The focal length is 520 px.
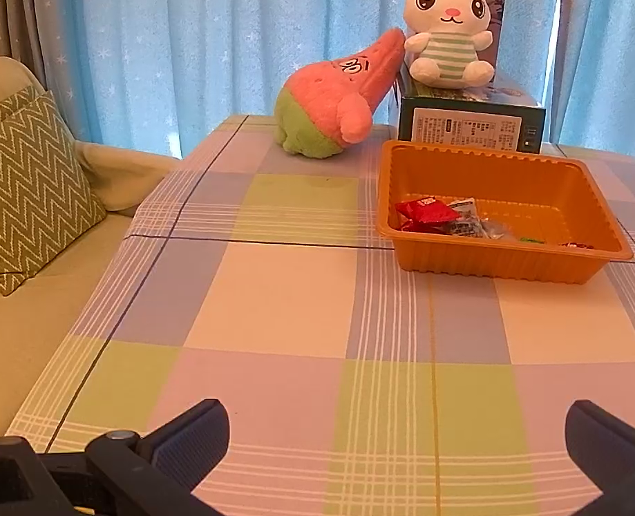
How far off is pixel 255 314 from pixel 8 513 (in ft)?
1.41

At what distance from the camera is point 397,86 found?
2.433ft

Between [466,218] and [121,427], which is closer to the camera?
[121,427]

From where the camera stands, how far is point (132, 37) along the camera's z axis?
1.25m

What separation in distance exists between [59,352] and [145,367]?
0.10m

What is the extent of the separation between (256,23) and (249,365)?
2.863 ft

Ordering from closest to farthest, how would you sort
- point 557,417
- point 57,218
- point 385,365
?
point 557,417, point 385,365, point 57,218

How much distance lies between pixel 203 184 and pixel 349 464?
18.99 inches

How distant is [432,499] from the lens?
323 millimetres

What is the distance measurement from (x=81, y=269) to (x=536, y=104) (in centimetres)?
100.6

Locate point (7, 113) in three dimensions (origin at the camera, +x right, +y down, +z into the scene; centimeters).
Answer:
(-79.5, -36.3, 109.5)

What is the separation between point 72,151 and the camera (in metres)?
1.24

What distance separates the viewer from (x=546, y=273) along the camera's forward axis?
51.8 cm

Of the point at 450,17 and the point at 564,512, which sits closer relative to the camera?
the point at 564,512

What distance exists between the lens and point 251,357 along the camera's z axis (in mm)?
446

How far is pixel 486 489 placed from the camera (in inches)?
12.87

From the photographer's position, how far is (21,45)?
135.2cm

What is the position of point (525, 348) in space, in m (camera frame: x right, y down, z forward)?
(0.192, 0.084, 0.447)

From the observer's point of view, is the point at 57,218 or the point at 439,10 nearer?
the point at 439,10

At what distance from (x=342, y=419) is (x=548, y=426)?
0.17 metres

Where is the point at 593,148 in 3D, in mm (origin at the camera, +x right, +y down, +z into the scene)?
(568, -237, 952)

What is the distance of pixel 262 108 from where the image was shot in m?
1.17

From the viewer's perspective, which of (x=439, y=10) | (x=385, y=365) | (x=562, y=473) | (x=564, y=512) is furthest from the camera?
(x=439, y=10)
